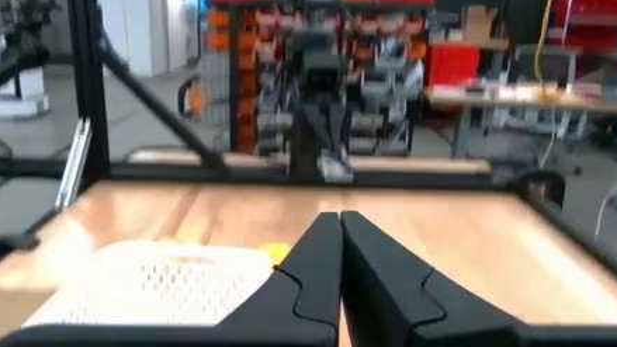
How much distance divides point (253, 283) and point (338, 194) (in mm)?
381

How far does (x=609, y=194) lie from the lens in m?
2.989

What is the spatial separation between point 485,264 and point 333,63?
311 millimetres

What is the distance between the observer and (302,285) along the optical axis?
0.220 feet

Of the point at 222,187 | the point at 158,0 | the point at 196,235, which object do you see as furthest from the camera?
the point at 158,0

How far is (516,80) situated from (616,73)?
57.8 cm

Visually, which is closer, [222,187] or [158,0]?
[222,187]

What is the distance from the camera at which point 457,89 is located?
2399 millimetres

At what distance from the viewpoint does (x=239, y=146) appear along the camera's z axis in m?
2.574

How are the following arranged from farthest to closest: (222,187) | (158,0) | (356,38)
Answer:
(158,0) → (356,38) → (222,187)

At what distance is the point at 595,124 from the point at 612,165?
41.2 centimetres

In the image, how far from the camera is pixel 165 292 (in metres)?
0.400

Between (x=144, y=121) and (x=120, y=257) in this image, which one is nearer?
(x=120, y=257)

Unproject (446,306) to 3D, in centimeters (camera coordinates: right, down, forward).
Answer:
(1.8, 1.8, 6.2)

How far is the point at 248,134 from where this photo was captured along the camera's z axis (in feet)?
8.499

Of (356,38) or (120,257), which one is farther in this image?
(356,38)

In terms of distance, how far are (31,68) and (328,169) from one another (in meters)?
0.639

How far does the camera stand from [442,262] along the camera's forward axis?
55.9cm

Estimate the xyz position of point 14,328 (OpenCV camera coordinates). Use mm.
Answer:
(-263, 139, 399)

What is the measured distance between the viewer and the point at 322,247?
0.082 m

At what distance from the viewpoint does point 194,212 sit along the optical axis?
2.168 feet

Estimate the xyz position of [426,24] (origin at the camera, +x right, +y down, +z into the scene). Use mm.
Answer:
(581, -735, 2211)

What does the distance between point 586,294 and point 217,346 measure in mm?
576
